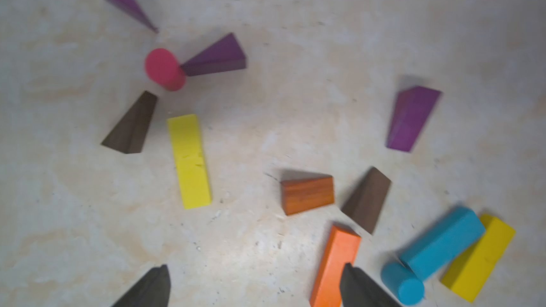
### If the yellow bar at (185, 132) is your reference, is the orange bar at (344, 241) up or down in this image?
Down.

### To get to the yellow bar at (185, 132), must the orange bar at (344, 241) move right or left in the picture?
Left.

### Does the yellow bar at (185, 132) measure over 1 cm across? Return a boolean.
True

